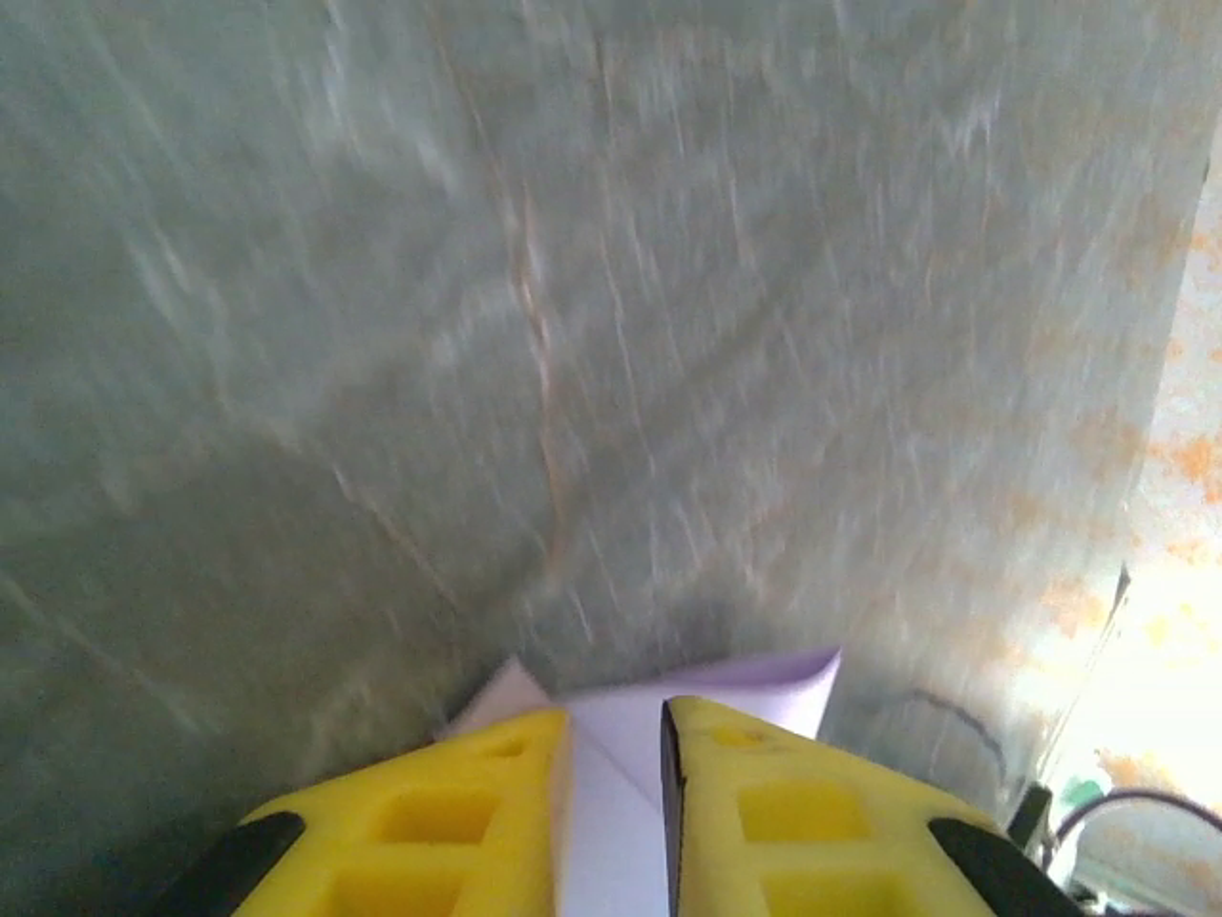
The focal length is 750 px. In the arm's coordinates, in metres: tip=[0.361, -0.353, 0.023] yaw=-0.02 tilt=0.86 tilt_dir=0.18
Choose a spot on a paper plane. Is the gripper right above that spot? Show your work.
Paper plane: at (736, 681)
Spot straight below the gripper: (579, 720)
Offset right in the image ~ 0.034 m
Offset up in the image ~ -0.011 m, ignoring height (the point only appears above the landing spot because of the viewpoint)
Image right, in the arm's axes = (cos(yaw), sin(yaw)) = (cos(-0.02), sin(-0.02)) = (1.000, -0.020)
Image up, in the arm's axes = (-sin(yaw), cos(yaw)) = (0.020, 1.000)
Move = offset right * image right + offset up * image up = 0.034 * (1.000, -0.020) + (-0.011) * (0.020, 1.000) = (0.034, -0.012) m
Target = tip + move = (0.361, -0.353) + (0.034, -0.012) = (0.395, -0.365) m
Distance to move = sqrt(0.034**2 + (-0.012)**2) = 0.036 m
Lined up (within 0.02 m)? 0.036 >= 0.02, so no
